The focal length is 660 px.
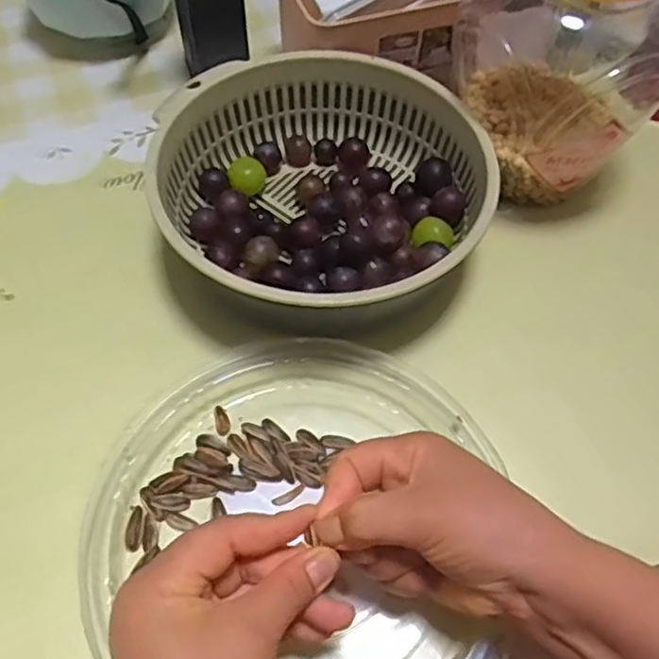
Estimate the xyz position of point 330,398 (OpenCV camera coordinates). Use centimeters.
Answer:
(0.1, 4.5, 42.8)

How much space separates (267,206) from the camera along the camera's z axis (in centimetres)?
50.8

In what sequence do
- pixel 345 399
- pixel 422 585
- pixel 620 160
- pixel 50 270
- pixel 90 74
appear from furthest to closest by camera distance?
pixel 90 74, pixel 620 160, pixel 50 270, pixel 345 399, pixel 422 585

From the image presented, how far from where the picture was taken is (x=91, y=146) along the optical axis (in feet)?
1.808

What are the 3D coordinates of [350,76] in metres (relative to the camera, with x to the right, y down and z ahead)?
(0.016, -0.193, 0.505)

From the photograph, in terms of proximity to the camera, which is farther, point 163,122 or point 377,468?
point 163,122

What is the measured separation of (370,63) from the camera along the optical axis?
1.615 ft

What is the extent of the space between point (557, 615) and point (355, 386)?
18.6cm

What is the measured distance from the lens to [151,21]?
61.8 cm

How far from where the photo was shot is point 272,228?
1.550 ft

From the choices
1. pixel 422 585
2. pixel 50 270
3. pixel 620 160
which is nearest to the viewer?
pixel 422 585

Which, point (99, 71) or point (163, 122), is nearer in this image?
point (163, 122)

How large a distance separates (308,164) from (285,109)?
0.045m

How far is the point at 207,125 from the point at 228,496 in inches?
10.65

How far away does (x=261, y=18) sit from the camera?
2.090ft

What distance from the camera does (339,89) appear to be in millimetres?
514

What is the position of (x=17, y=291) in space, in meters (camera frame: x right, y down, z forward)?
(-0.221, -0.027, 0.469)

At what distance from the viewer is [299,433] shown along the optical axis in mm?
410

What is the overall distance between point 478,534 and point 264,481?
0.151 m

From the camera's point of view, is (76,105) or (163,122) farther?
(76,105)

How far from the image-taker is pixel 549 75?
0.545 m

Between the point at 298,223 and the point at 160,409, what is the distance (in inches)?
6.31

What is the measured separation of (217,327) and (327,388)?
0.087 m
